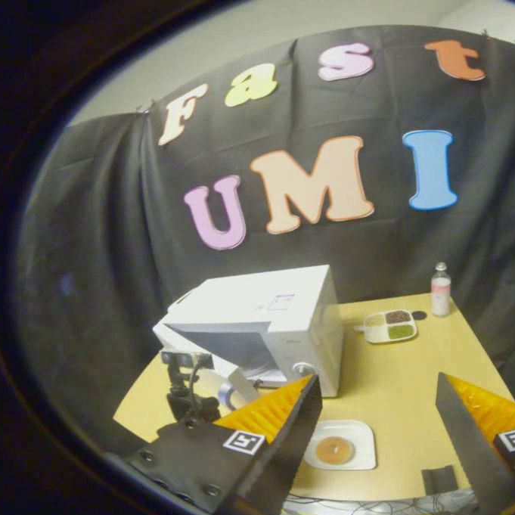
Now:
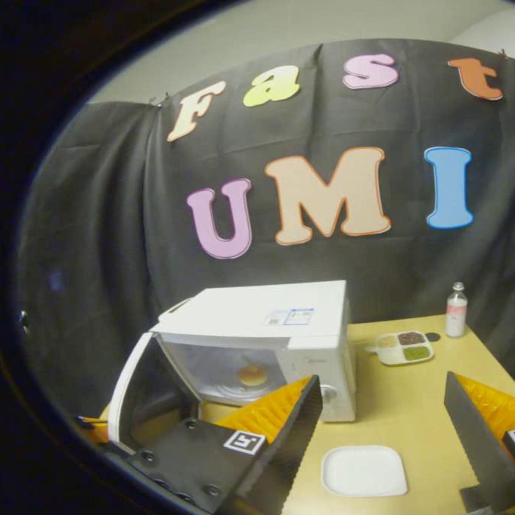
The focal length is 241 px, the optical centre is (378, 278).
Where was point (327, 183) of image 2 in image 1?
[309, 173]
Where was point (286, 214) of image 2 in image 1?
[274, 205]
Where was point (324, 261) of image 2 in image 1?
[314, 246]
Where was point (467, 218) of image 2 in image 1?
[451, 198]
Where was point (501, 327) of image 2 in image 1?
[493, 304]
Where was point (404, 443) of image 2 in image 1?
[378, 419]
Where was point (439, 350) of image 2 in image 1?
[424, 329]
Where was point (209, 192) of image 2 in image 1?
[203, 190]
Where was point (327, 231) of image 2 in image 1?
[313, 219]
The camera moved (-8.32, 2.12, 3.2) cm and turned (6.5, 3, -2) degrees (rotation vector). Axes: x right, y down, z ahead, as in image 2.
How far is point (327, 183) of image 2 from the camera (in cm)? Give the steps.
Match in image 1: (309, 173)
Lens distortion: too large to triangulate
Depth ≈ 65.7 cm
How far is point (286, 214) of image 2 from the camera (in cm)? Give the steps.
Match in image 1: (274, 205)
Lens distortion: too large to triangulate
Depth ≈ 67.5 cm
